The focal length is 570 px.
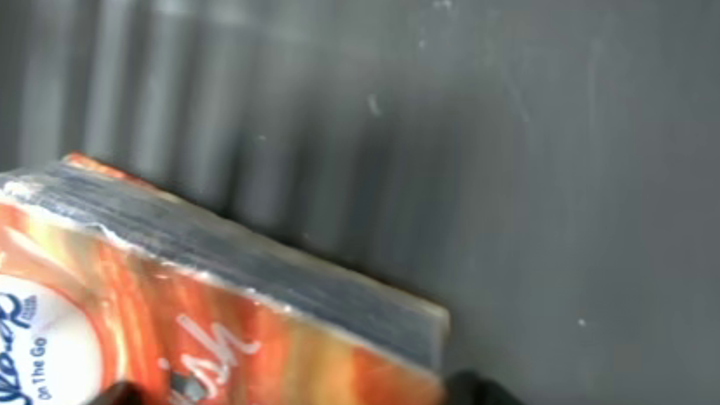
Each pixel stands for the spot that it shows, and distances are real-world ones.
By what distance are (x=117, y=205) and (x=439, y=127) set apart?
0.056 metres

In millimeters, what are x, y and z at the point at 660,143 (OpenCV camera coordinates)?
(49, -10, 97)

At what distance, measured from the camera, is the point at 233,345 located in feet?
0.264

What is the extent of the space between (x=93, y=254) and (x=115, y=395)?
0.022 metres

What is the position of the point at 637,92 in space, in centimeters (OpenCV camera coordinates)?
(4.5, -1.8, 9.6)

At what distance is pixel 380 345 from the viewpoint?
0.082 metres

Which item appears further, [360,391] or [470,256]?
[470,256]

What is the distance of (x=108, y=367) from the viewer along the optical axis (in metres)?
0.083

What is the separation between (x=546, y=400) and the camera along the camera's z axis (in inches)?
4.12

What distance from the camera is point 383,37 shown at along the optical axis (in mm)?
97

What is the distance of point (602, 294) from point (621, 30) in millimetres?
44

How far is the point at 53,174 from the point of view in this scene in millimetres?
91

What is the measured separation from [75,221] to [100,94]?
0.105 ft

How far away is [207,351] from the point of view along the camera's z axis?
8.1 centimetres

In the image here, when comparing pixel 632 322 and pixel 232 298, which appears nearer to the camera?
pixel 232 298

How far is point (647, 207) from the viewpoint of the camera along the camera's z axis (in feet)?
0.323

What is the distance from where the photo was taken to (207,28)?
9.9 cm

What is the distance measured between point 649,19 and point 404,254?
0.179 ft

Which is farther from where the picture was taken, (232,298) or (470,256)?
(470,256)

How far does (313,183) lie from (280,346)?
0.033m

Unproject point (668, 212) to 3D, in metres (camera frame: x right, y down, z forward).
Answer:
(0.051, 0.002, 0.098)
